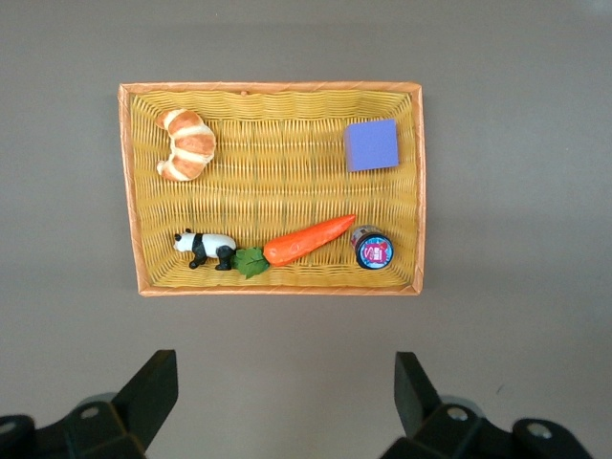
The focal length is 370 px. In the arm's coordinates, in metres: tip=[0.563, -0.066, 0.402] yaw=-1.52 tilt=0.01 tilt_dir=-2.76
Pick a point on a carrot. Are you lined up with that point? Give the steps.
Carrot: at (281, 251)
Going straight down, the gripper lands at: (301, 251)
Offset right in the picture ≈ -0.028 m
Offset up in the picture ≈ 0.002 m
Picture right, in the arm's axes = (cos(yaw), sin(yaw)) = (cos(-1.52), sin(-1.52)) = (0.051, -0.999)
Picture up, in the arm's axes = (-sin(yaw), cos(yaw)) = (0.999, 0.051)
Move = offset right × picture right + offset up × picture up = -0.028 × (0.051, -0.999) + 0.002 × (0.999, 0.051) = (0.001, 0.028) m
Goal = tip + move = (0.563, -0.066) + (0.001, 0.028) = (0.564, -0.038) m
Length of the move = √(0.001² + 0.028²) = 0.028 m
Lined up (within 0.02 m)? 0.028 ≥ 0.02, so no
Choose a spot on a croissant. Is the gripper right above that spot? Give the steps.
Croissant: at (192, 138)
Going straight down, the gripper lands at: (301, 251)
Offset right in the picture ≈ -0.141 m
Offset up in the picture ≈ 0.158 m
Picture right, in the arm's axes = (cos(yaw), sin(yaw)) = (cos(-1.52), sin(-1.52)) = (0.051, -0.999)
Picture up, in the arm's axes = (-sin(yaw), cos(yaw)) = (0.999, 0.051)
Move = offset right × picture right + offset up × picture up = -0.141 × (0.051, -0.999) + 0.158 × (0.999, 0.051) = (0.151, 0.149) m
Goal = tip + move = (0.563, -0.066) + (0.151, 0.149) = (0.714, 0.083) m
Length of the move = √(0.151² + 0.149²) = 0.212 m
Lined up (within 0.02 m)? 0.212 ≥ 0.02, so no
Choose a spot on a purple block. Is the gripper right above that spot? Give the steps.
Purple block: at (370, 141)
Going straight down, the gripper lands at: (301, 251)
Offset right in the picture ≈ 0.093 m
Offset up in the picture ≈ 0.148 m
Picture right, in the arm's axes = (cos(yaw), sin(yaw)) = (cos(-1.52), sin(-1.52)) = (0.051, -0.999)
Picture up, in the arm's axes = (-sin(yaw), cos(yaw)) = (0.999, 0.051)
Move = offset right × picture right + offset up × picture up = 0.093 × (0.051, -0.999) + 0.148 × (0.999, 0.051) = (0.153, -0.085) m
Goal = tip + move = (0.563, -0.066) + (0.153, -0.085) = (0.716, -0.151) m
Length of the move = √(0.153² + (-0.085)²) = 0.175 m
Lined up (within 0.02 m)? 0.175 ≥ 0.02, so no
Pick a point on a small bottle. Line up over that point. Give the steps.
Small bottle: at (373, 248)
Going straight down, the gripper lands at: (301, 251)
Offset right in the picture ≈ 0.094 m
Offset up in the picture ≈ 0.011 m
Picture right, in the arm's axes = (cos(yaw), sin(yaw)) = (cos(-1.52), sin(-1.52)) = (0.051, -0.999)
Picture up, in the arm's axes = (-sin(yaw), cos(yaw)) = (0.999, 0.051)
Move = offset right × picture right + offset up × picture up = 0.094 × (0.051, -0.999) + 0.011 × (0.999, 0.051) = (0.016, -0.093) m
Goal = tip + move = (0.563, -0.066) + (0.016, -0.093) = (0.579, -0.159) m
Length of the move = √(0.016² + (-0.093)²) = 0.094 m
Already lined up (within 0.02 m)? 0.094 ≥ 0.02, so no
